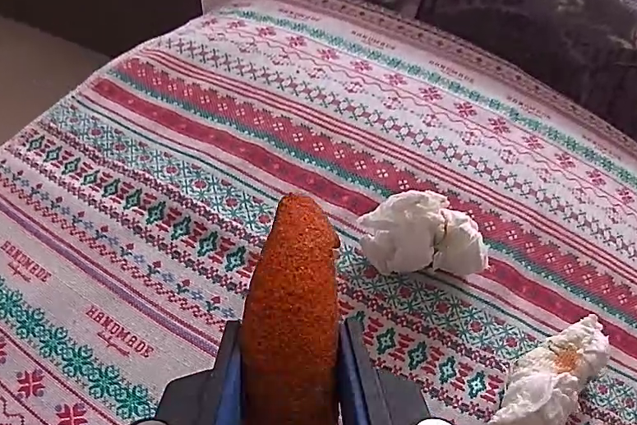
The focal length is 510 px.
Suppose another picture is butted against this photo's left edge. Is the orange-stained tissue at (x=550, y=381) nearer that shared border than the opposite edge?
No.

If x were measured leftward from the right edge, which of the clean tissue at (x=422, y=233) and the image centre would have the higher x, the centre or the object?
The centre.

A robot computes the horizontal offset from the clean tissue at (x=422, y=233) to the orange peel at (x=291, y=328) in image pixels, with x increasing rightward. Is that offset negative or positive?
Negative.

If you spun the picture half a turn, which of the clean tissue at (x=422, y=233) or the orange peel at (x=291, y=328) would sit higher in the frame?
The orange peel.

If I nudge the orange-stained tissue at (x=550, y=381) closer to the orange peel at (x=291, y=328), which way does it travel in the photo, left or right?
Left.

